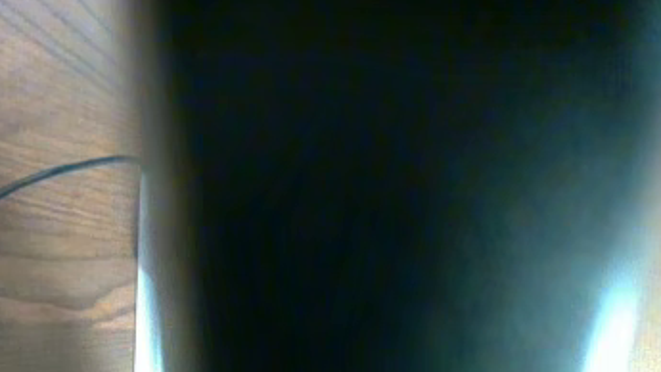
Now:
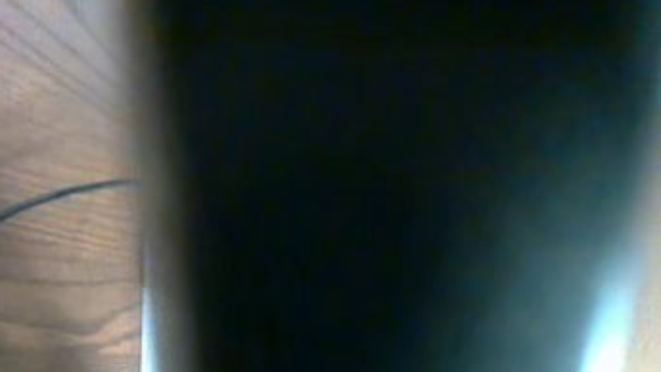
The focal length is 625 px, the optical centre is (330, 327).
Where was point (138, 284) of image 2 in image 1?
[132, 260]
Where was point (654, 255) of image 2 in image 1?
[648, 236]
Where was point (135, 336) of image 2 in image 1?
[129, 312]
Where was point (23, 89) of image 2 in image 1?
[16, 59]
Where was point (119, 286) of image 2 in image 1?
[113, 261]
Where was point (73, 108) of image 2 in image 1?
[66, 80]
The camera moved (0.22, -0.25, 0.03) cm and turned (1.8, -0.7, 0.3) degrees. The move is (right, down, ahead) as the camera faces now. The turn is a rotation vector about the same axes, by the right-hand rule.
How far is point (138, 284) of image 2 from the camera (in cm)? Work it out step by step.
Same point in image 1: (132, 260)
Lens distortion: small
Without the rotation = (132, 260) rotated by (-1.8, 0.7, -0.3) degrees = (141, 281)
Disparity in x = 141 - 138 = 3 px, too small to triangulate
Depth ~ 55.2 cm
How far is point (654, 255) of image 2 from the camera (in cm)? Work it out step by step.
Same point in image 1: (648, 236)
Lens distortion: small
Without the rotation = (648, 236) rotated by (-1.8, 0.7, -0.3) degrees = (656, 254)
Disparity in x = 656 - 654 = 2 px, too small to triangulate
Depth ~ 82.9 cm
